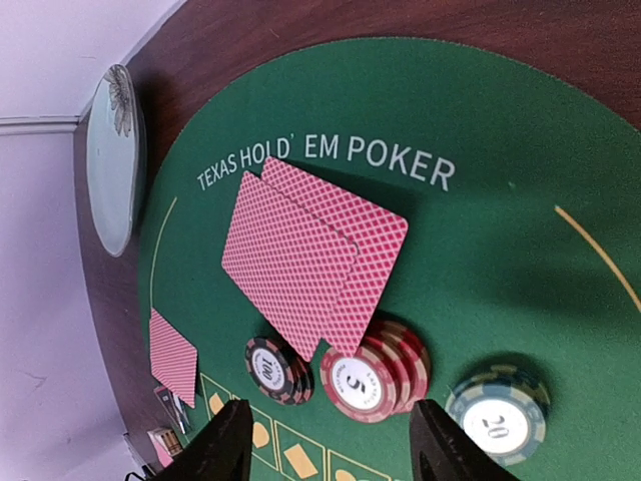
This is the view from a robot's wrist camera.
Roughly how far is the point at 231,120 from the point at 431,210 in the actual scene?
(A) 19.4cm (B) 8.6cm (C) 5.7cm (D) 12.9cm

D

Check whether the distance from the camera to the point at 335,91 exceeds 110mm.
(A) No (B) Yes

B

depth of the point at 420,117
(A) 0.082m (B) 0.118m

B

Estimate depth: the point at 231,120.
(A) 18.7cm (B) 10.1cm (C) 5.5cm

A

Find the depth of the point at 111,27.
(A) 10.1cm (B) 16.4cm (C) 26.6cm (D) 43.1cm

C

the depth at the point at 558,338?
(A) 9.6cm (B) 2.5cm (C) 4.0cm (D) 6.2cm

A

